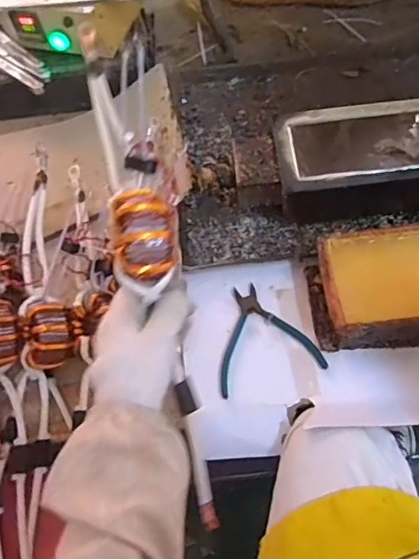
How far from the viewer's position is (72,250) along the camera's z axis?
650mm

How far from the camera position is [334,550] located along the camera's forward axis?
1.516 ft

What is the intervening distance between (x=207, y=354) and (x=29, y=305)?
21.7 cm

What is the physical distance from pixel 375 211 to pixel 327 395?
27.5 centimetres

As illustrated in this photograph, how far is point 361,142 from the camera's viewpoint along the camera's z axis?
671 millimetres

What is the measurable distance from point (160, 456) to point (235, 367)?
244mm

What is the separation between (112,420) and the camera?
374 mm

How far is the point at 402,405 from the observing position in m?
0.566

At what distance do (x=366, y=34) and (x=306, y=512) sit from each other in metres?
0.814

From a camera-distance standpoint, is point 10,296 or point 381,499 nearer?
point 381,499

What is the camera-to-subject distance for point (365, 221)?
0.689 m

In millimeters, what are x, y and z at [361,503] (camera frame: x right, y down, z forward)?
(147, 215, 480)

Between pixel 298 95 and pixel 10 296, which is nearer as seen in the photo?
pixel 10 296

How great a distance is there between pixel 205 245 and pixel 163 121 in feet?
0.701

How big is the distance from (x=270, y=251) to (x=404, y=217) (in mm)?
193

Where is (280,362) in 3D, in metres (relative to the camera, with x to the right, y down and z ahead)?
(0.087, 0.099, 0.605)

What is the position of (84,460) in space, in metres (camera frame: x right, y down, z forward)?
(-0.084, 0.125, 0.362)

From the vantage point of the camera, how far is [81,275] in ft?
2.182

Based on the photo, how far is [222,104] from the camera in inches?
33.19

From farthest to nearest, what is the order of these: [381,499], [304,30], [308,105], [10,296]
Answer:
[304,30]
[308,105]
[10,296]
[381,499]

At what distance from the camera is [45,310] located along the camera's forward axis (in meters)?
0.625

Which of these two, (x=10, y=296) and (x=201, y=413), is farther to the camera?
(x=10, y=296)

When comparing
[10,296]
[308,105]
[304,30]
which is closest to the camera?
[10,296]
